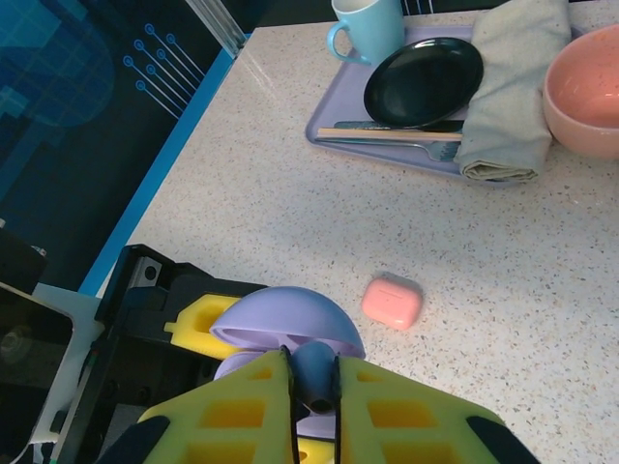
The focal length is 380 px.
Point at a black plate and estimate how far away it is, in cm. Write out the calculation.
Location: (430, 77)
Edges: (365, 102), (482, 63)
Apparent size = √((482 − 365)² + (102 − 63)²) = 123 px
Actual size ≈ 14.8 cm
Distance = focal length × actual size ÷ apparent size = 380 × 14.8 ÷ 123 = 45.7 cm
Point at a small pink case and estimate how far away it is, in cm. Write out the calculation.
Location: (392, 304)
Edges: (364, 293), (418, 314)
Apparent size = √((418 − 364)² + (314 − 293)²) = 58 px
Actual size ≈ 5.8 cm
Distance = focal length × actual size ÷ apparent size = 380 × 5.8 ÷ 58 = 38.0 cm
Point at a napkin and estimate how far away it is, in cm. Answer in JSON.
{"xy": [518, 38], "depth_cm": 43.2}
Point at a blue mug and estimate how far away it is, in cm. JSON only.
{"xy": [372, 23], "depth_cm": 48.2}
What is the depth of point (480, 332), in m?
0.355
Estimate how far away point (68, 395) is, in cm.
13.5
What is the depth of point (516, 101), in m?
0.395
